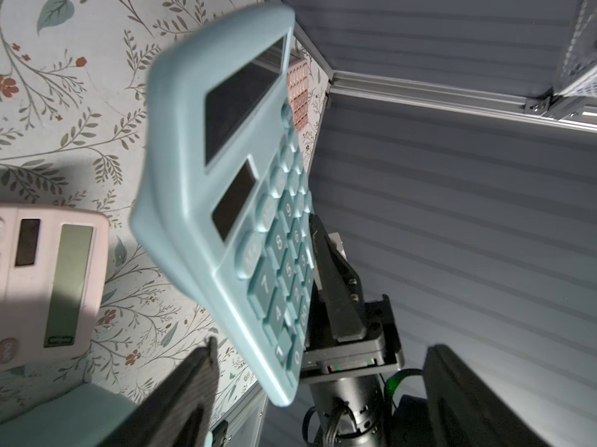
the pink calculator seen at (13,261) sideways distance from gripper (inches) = left: 8
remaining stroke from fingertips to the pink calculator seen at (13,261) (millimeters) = 92
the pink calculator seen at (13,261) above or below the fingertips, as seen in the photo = above
